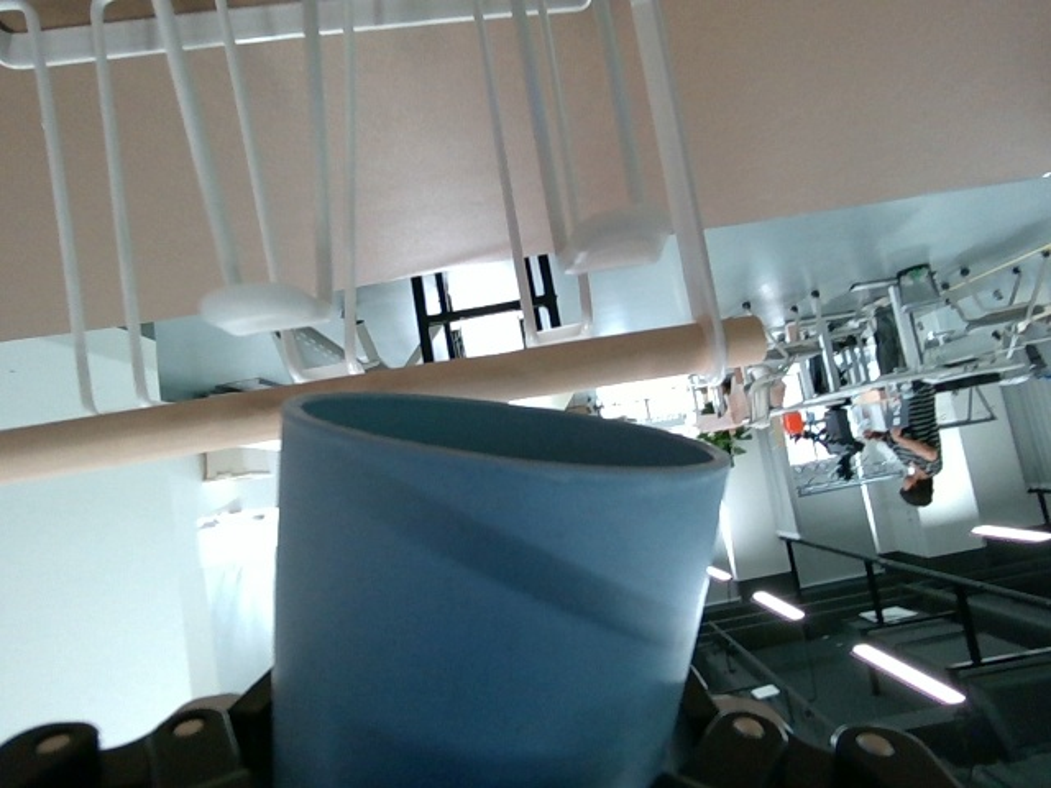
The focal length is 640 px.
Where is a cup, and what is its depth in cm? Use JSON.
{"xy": [491, 601], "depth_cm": 7.7}
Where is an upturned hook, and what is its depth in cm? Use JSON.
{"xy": [263, 306], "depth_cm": 18.8}
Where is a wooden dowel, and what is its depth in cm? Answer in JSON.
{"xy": [444, 376], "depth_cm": 16.3}
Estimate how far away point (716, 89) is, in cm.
35.4
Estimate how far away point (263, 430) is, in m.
0.158
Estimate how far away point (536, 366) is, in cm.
16.3
